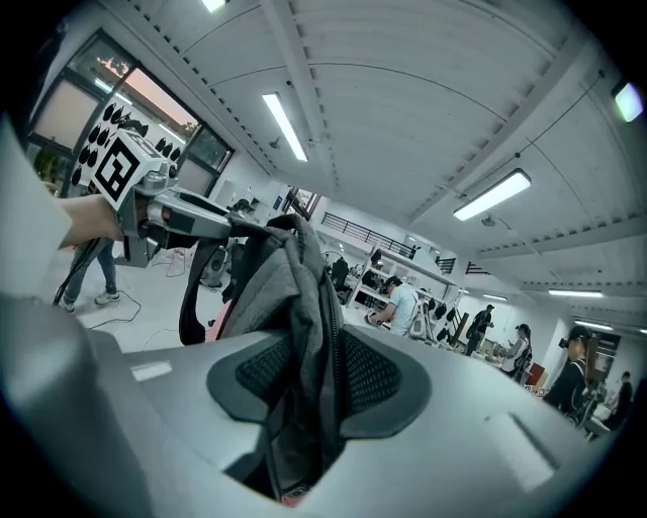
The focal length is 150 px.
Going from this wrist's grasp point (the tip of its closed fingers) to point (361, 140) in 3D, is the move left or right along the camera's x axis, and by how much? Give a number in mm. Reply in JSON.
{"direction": "right", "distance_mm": 562}

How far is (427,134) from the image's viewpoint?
1.225m

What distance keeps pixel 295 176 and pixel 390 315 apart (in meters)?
3.934

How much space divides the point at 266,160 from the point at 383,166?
2.993 meters

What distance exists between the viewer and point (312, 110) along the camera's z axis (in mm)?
1528

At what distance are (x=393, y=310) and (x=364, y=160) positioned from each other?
2.253 meters

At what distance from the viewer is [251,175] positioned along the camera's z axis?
348.2 cm

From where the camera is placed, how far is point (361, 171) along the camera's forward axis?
100.87 inches

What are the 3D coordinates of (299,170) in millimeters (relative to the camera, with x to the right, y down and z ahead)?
(-559, -2067, 3538)

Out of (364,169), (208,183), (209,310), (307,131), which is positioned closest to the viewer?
(209,310)

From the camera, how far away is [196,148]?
217.6cm

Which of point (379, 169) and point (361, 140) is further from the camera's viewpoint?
point (379, 169)

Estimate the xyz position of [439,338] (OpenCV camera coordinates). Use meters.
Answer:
(2.287, 1.670, 2.321)

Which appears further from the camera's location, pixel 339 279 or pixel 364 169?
pixel 339 279

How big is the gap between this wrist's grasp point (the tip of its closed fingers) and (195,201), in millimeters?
238

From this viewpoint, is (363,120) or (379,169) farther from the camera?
(379,169)

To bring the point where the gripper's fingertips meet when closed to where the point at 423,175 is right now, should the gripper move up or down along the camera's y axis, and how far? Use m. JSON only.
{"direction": "up", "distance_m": 1.192}

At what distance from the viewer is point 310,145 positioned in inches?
93.94

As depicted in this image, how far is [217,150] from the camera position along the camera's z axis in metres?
2.637

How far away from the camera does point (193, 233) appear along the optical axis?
147 mm

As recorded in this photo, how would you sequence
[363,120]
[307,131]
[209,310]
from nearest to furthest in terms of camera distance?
[363,120] → [209,310] → [307,131]

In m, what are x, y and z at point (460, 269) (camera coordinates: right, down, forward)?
(3.263, 0.394, 2.868)

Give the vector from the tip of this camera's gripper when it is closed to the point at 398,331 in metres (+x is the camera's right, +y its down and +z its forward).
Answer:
(0.793, 0.751, 1.264)

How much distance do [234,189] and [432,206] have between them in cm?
373.1

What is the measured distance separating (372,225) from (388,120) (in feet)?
17.655

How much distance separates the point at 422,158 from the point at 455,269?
2.821 m

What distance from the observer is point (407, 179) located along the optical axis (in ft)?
7.008
